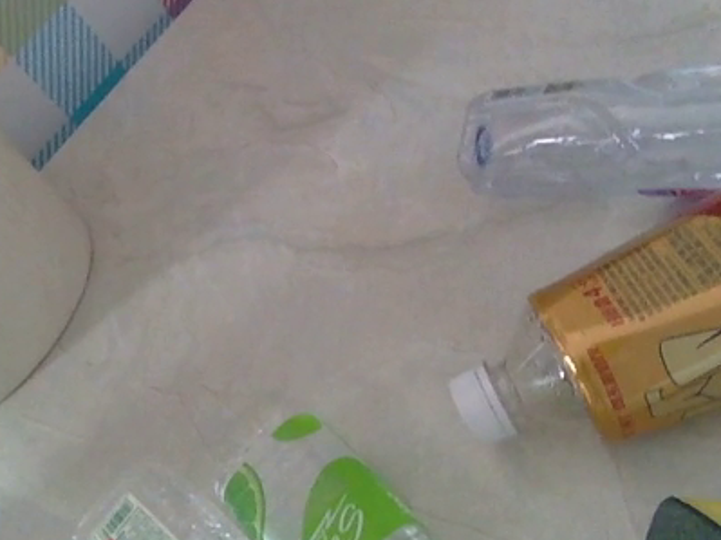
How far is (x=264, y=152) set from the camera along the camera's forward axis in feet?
1.737

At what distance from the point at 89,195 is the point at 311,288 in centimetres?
28.8

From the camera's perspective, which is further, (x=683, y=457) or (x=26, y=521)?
(x=26, y=521)

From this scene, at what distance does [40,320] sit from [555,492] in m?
0.366

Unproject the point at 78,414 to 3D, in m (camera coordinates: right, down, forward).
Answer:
(-0.184, 0.095, 0.447)

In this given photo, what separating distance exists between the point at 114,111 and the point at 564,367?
1.830 feet

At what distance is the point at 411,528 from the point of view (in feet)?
0.852

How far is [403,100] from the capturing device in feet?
1.620

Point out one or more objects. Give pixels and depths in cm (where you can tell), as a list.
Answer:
- smooth clear bottle [653,136]
- squashed green bottle [337,533]: 26.2 cm

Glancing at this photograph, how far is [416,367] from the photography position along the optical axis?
14.24 inches

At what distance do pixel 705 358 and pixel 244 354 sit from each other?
0.246m

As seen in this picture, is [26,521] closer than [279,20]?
Yes

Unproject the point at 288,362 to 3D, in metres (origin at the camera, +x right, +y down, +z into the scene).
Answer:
(-0.041, 0.052, 0.399)

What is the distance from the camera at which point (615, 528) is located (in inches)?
11.10

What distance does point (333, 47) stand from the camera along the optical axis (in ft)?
1.875

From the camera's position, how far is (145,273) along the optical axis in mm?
504

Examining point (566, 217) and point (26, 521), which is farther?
point (26, 521)

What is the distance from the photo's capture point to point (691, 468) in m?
0.284
